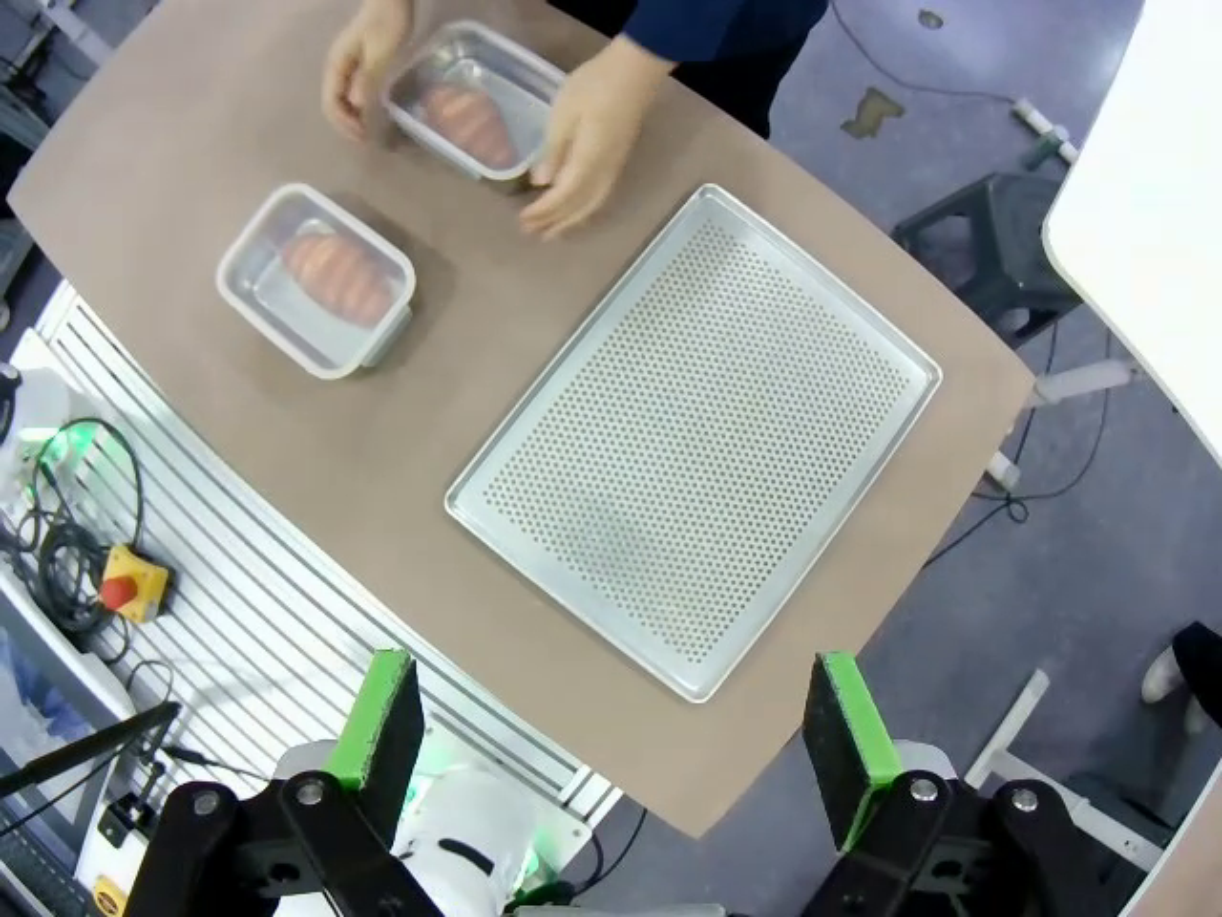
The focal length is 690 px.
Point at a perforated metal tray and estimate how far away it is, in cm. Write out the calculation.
Position in the image: (695, 432)
Edge pixels: (567, 608), (833, 276)
Size in pixels = √((833 − 567)² + (608 − 276)²) = 425 px
Physical size ≈ 40.8 cm
Depth = focal length × physical size / size in pixels = 690 × 40.8 / 425 = 66.2 cm
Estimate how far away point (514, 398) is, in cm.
63.6
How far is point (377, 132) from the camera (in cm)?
64.2
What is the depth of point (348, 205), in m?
0.640
